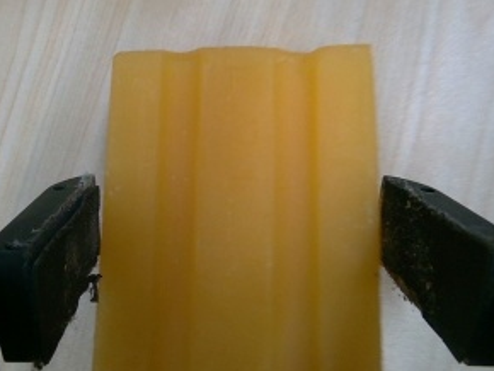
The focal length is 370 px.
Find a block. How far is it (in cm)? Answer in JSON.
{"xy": [239, 165], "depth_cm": 8.1}
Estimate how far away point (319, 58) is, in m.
0.10
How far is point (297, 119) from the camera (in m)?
0.08
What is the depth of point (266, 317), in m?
0.08
